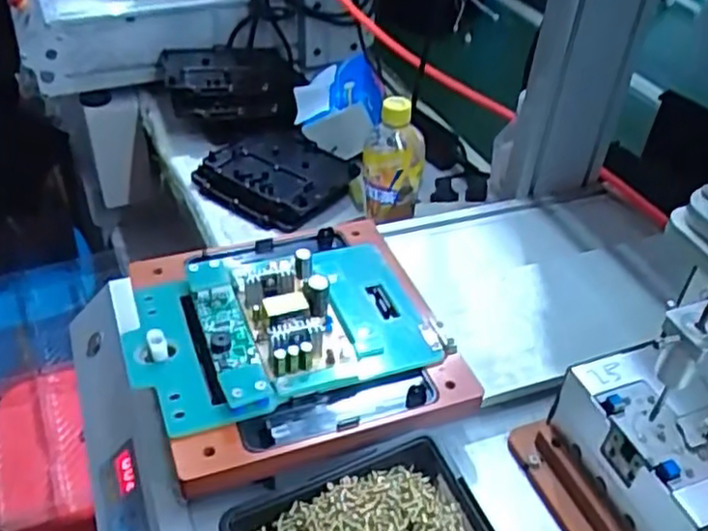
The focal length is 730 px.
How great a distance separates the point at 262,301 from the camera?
49.6 centimetres

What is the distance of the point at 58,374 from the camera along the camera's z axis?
1.092 metres

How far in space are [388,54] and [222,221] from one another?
369mm

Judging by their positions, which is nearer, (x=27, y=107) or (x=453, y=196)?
(x=453, y=196)

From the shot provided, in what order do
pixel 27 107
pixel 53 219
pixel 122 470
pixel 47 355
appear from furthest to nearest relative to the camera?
pixel 27 107, pixel 53 219, pixel 47 355, pixel 122 470

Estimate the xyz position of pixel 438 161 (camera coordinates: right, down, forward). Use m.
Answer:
(0.118, -0.146, 1.025)

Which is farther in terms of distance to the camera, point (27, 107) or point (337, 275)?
point (27, 107)

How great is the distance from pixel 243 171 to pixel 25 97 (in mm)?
712

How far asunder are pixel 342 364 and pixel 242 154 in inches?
23.40

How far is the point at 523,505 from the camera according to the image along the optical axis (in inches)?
19.02

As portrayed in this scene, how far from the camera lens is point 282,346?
1.501 ft

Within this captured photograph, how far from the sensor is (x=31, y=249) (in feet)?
4.316

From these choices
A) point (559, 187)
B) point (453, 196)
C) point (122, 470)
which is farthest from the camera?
point (453, 196)

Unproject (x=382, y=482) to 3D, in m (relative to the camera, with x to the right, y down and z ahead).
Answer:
(0.017, 0.129, 0.432)

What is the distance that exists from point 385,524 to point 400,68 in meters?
0.847

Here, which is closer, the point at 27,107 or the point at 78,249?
the point at 78,249

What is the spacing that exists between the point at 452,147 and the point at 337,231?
18.57 inches

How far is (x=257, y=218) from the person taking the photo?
955mm

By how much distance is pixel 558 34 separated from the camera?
633 mm

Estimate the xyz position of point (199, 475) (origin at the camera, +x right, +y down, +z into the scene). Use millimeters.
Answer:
(-89, 121, 419)

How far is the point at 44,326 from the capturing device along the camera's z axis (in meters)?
1.231

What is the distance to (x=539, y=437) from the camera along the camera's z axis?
19.76 inches

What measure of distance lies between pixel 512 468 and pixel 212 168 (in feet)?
2.041
